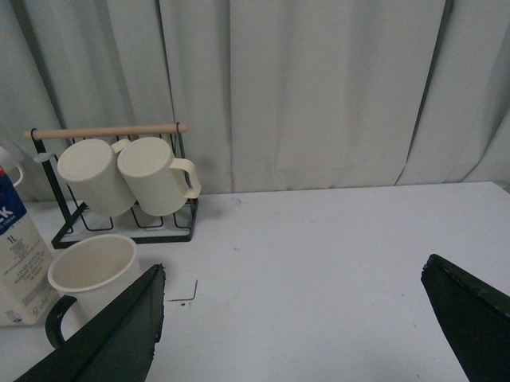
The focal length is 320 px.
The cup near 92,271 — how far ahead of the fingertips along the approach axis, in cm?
Approx. 21.8 cm.
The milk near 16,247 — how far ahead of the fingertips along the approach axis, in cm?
Approx. 16.3 cm.
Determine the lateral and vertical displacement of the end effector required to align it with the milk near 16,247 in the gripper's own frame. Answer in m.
Left 0.243 m / down 0.129 m.
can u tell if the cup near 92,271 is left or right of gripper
Left.
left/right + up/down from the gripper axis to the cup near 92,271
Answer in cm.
Left 21.5 cm / down 21.3 cm.
